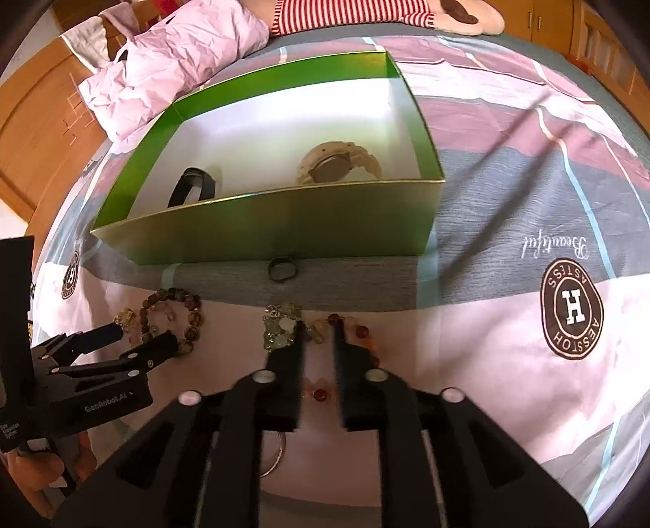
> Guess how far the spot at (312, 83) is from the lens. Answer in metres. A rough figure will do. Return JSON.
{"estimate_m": 0.23}
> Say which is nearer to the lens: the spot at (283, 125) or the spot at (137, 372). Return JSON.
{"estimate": "spot at (137, 372)"}
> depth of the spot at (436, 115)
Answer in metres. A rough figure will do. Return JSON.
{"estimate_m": 0.23}
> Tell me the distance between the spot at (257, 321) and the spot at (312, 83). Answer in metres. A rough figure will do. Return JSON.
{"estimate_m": 0.25}
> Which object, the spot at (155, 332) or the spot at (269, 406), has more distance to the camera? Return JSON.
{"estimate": "spot at (155, 332)"}
